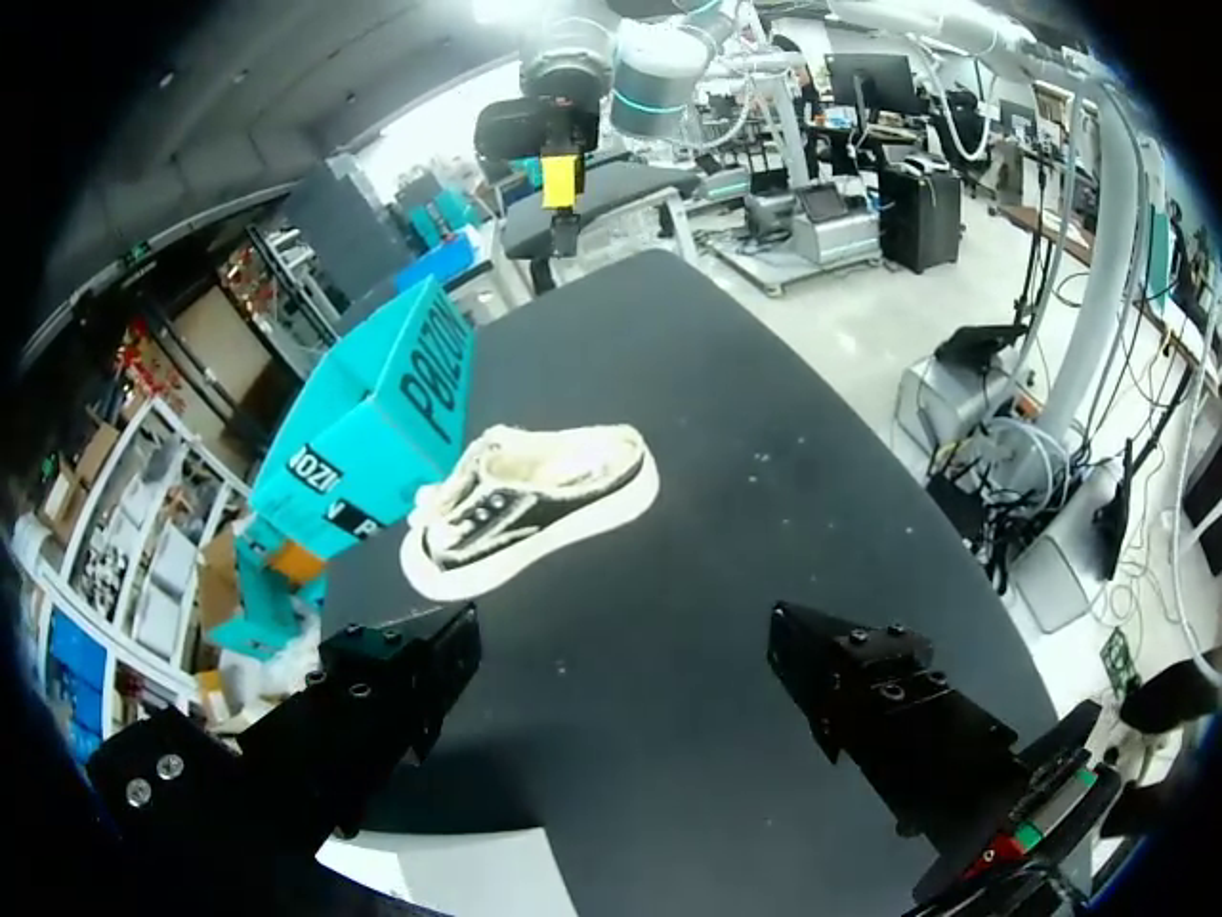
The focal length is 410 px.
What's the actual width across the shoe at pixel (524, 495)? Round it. 12 cm.
